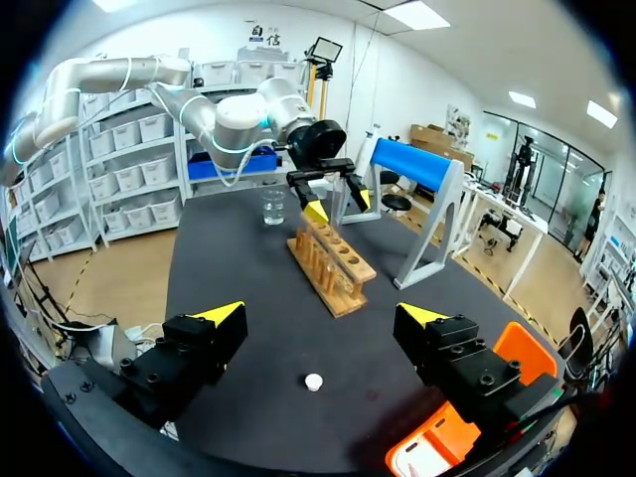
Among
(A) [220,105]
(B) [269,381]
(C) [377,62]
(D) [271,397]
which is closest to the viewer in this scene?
(D) [271,397]

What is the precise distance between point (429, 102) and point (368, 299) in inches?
158.73

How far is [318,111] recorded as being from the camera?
229.2 cm

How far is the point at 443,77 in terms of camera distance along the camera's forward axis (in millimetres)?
2740

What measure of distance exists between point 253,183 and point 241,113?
192.3 cm

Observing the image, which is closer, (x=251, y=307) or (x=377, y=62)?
(x=251, y=307)

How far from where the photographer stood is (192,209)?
650mm

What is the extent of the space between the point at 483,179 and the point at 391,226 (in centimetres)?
562.2

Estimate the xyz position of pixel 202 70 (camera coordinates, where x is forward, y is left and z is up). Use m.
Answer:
(1.383, 1.218, 1.642)

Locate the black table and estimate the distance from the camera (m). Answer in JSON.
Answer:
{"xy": [224, 262], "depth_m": 0.437}

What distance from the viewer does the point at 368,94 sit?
8.063 feet

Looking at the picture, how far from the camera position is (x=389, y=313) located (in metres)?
0.355

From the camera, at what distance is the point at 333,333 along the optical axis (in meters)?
0.315

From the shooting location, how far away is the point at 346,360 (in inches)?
10.74

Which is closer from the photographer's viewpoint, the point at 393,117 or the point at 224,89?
the point at 224,89

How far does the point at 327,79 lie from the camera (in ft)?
5.717

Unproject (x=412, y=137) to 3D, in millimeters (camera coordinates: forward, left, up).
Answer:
(3008, -1507, 1564)

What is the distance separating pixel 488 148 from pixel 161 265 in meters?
6.788
